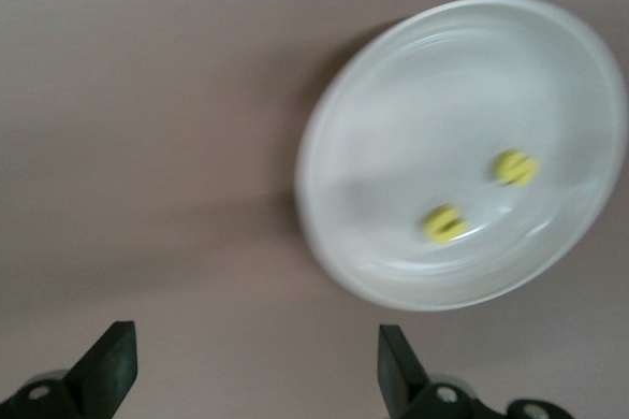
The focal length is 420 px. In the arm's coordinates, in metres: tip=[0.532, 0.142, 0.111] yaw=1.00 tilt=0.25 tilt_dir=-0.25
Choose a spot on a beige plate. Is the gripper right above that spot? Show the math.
Beige plate: pixel (458, 147)
Spot straight below the gripper: (255, 212)
Error right in the picture ≈ 0.131 m
Error up in the picture ≈ 0.041 m
Picture right, in the arm's axes = (cos(yaw), sin(yaw)) = (cos(1.00), sin(1.00)) = (0.540, 0.841)
Picture up, in the arm's axes = (-sin(yaw), cos(yaw)) = (-0.841, 0.540)
Move = error right · picture right + error up · picture up = 0.131 · (0.540, 0.841) + 0.041 · (-0.841, 0.540) = (0.036, 0.132) m
New position = tip + move = (0.532, 0.142) + (0.036, 0.132) = (0.568, 0.274) m
Length of the move = √(0.036² + 0.132²) = 0.137 m
Lined up (within 0.02 m)? 0.137 ≥ 0.02, so no
